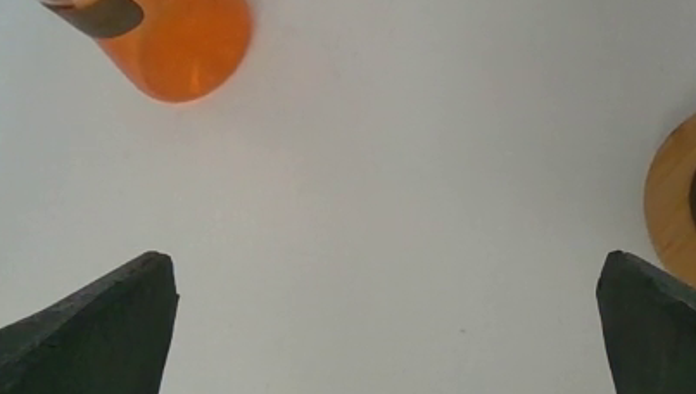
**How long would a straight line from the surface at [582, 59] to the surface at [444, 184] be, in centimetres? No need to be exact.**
About 10 cm

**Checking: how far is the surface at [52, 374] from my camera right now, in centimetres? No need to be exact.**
About 10 cm

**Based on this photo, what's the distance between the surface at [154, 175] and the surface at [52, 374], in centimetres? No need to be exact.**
About 38 cm

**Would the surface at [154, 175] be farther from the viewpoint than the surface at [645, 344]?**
Yep

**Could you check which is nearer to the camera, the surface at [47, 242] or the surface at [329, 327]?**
The surface at [329, 327]

